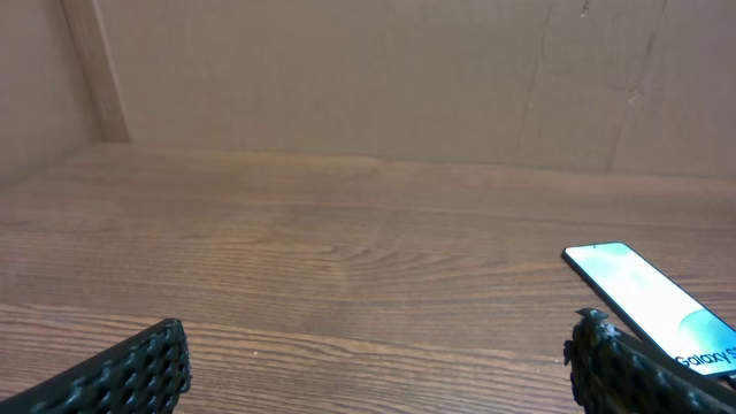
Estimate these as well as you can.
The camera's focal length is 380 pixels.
In order to align with the phone at pixel x=668, y=317, should the arm translate left or right? Use a full sentence.
Answer:
To bring the tool in line with the phone at pixel x=668, y=317, nudge it right.
How much approach distance remains between the fingertips and the phone at pixel x=668, y=317? No need to be exact. Use a full sentence.
Answer:
For the fingertips to be even with the phone at pixel x=668, y=317, the arm must advance 17 centimetres.
